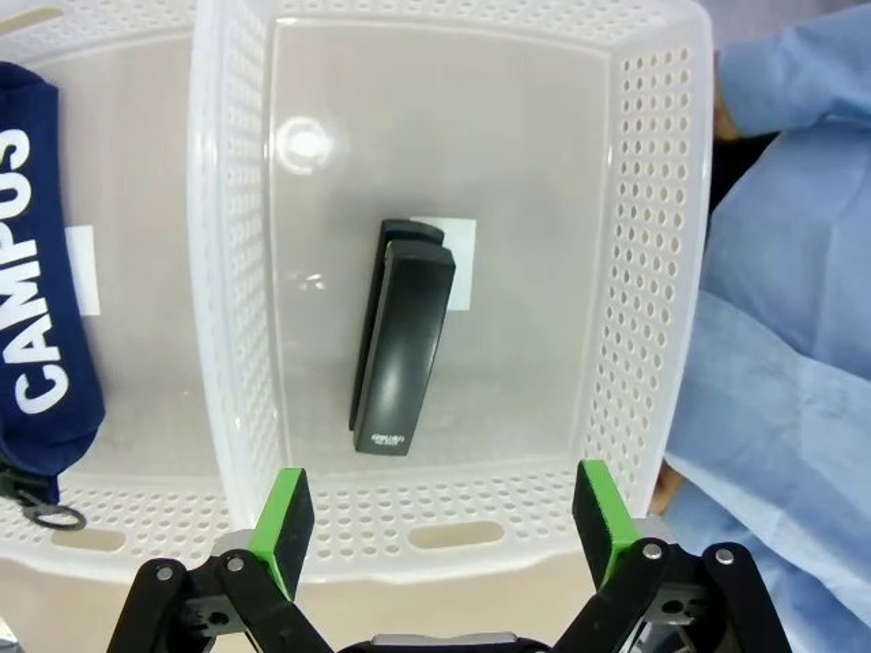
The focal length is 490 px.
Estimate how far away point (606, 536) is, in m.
0.10
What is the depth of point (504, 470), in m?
0.30
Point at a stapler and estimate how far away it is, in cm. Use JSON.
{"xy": [402, 342], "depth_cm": 21.8}
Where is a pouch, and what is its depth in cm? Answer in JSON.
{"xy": [42, 313], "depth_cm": 20.2}
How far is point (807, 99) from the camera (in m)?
0.27
